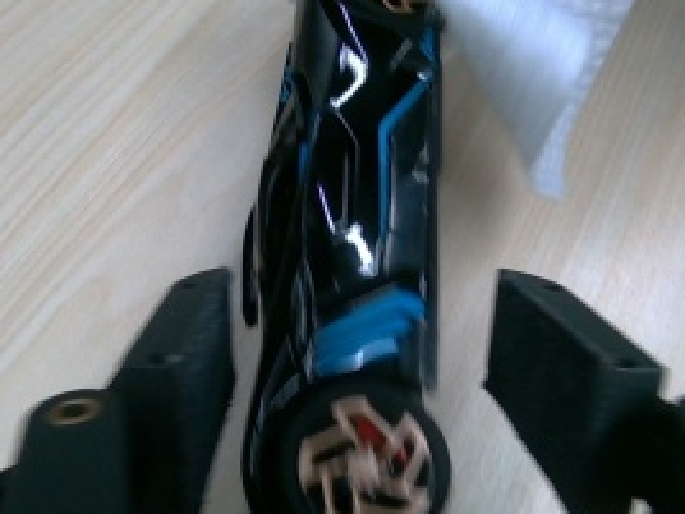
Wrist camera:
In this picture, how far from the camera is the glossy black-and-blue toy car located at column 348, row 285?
The glossy black-and-blue toy car located at column 348, row 285 sits about 7.7 cm away.
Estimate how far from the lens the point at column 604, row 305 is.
Estimated at 15.1 cm.
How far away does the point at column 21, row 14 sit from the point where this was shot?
19.5 cm, roughly.
